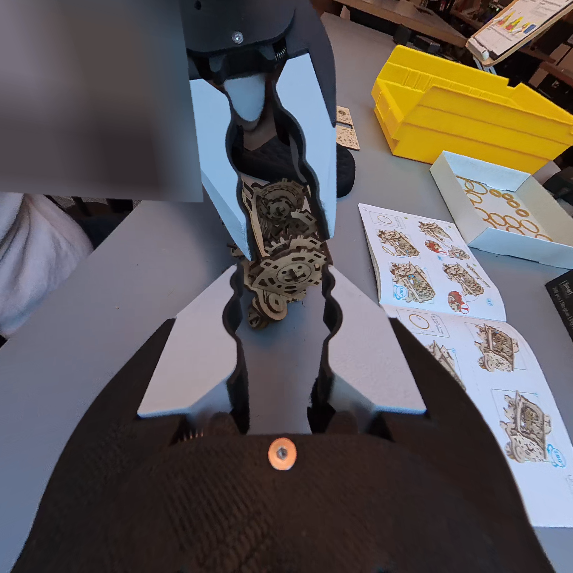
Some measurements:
If I'm looking through this camera, how far away is the spot at pixel (367,266) (inches)? -> The range from the camera to the spot at pixel (367,266) is 10.1 inches.
Checking: how far is the spot at pixel (406,398) from my camera right now (inches)? -> The spot at pixel (406,398) is at a depth of 2.5 inches.
What is the distance between the camera and the spot at pixel (490,49) (inches)? -> The spot at pixel (490,49) is at a depth of 31.8 inches.
the spot at pixel (540,333) vs the spot at pixel (106,233), which is further away -> Of the spot at pixel (540,333) and the spot at pixel (106,233), the more distant from the viewpoint is the spot at pixel (106,233).
Camera-to-spot at pixel (482,306) range (inches)? -> The camera's distance to the spot at pixel (482,306) comes out to 9.8 inches.
Depth reading at the spot at pixel (319,82) (inches)? -> The camera sees the spot at pixel (319,82) at a depth of 5.4 inches.
